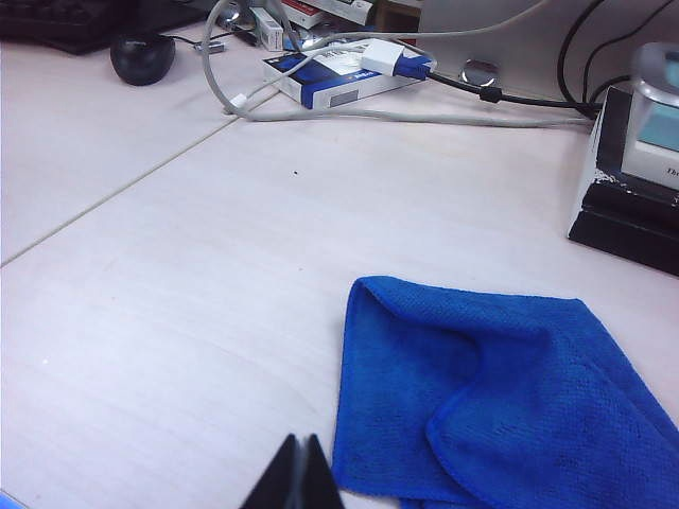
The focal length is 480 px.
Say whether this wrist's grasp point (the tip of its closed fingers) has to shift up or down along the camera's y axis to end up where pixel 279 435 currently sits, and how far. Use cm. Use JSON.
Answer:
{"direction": "down", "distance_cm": 5.2}

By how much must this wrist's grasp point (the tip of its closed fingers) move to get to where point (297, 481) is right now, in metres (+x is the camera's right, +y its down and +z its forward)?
(0.000, 0.004, -0.009)

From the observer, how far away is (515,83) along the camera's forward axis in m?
0.59

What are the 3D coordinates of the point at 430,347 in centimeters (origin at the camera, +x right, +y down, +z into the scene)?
(4.7, 5.2, 26.8)

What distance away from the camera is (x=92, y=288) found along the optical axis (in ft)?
0.97

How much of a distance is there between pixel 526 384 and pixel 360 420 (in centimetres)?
8.1

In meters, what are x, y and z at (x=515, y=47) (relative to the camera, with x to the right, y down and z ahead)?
(0.198, -0.241, 0.568)

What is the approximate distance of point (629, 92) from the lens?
48.4 centimetres

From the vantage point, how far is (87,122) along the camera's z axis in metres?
0.45

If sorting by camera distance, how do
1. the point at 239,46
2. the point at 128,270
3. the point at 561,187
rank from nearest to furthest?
1. the point at 128,270
2. the point at 561,187
3. the point at 239,46

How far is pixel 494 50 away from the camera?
580 mm

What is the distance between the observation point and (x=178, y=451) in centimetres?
22.6

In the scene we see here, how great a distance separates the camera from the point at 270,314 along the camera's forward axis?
0.29 metres

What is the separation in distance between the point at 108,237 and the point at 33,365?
106 mm

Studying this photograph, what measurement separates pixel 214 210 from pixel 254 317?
11.3 centimetres

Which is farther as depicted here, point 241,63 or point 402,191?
point 241,63

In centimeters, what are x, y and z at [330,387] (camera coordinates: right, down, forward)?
(-0.8, 7.2, 25.9)

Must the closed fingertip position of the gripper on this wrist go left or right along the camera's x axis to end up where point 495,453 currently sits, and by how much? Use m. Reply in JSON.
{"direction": "right", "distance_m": 0.076}

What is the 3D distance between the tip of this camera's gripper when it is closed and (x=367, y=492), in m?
0.14

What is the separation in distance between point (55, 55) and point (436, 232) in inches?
19.47

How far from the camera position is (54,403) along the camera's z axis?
0.24m

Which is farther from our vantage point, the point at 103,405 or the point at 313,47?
the point at 313,47

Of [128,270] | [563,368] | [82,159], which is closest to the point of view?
[563,368]

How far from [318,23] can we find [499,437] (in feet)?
2.04

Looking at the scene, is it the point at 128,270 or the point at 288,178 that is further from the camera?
the point at 288,178

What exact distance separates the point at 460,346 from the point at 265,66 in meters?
0.40

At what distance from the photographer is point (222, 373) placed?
0.851 feet
